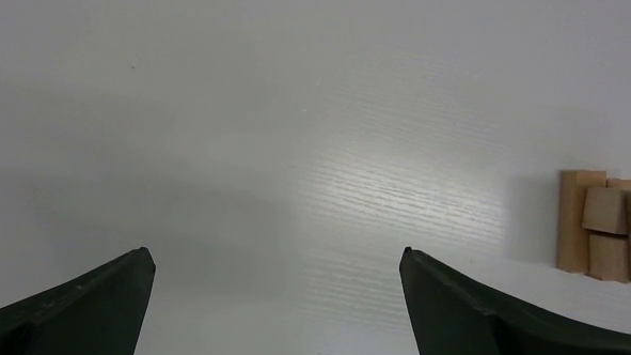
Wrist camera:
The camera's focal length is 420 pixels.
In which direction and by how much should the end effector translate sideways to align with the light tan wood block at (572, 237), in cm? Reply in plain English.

The side-to-side move that centers the gripper on the light tan wood block at (572, 237) is 21.2 centimeters to the right.

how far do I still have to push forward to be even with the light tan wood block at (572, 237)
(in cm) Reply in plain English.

Along the gripper's pointing direction, the light tan wood block at (572, 237) lies ahead of the fingertips by 9.3 centimeters.

